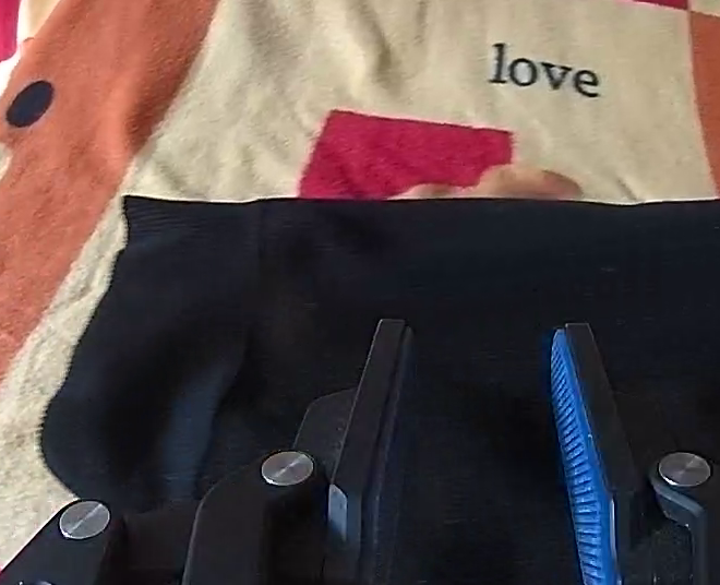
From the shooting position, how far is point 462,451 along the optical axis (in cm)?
16.6

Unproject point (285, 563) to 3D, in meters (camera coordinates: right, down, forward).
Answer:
(-0.010, 0.032, 0.075)

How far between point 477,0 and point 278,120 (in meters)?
0.120

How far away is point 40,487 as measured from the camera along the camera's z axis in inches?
7.67

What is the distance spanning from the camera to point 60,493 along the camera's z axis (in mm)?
194

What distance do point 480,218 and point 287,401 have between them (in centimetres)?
9.0

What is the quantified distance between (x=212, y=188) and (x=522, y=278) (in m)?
0.138

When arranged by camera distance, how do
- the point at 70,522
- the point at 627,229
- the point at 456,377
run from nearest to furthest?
the point at 70,522, the point at 456,377, the point at 627,229

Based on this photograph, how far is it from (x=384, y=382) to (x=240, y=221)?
5.14 inches

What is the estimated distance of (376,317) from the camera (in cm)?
20.1

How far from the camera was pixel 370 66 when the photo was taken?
311mm

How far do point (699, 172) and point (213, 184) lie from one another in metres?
0.209

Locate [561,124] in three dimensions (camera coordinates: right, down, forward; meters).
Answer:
(0.089, -0.074, 0.284)

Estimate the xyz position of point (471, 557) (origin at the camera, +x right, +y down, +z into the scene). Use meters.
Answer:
(0.025, 0.065, 0.153)

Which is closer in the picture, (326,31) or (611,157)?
(611,157)

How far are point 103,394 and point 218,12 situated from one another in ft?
0.762

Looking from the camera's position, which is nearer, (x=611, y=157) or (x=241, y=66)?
(x=611, y=157)

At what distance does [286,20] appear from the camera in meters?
0.325

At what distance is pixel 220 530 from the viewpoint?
0.074m

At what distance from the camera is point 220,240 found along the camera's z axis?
0.213 metres

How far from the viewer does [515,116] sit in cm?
28.8

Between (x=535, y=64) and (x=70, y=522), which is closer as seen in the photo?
(x=70, y=522)

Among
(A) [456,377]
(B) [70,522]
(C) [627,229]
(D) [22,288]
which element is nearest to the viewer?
(B) [70,522]
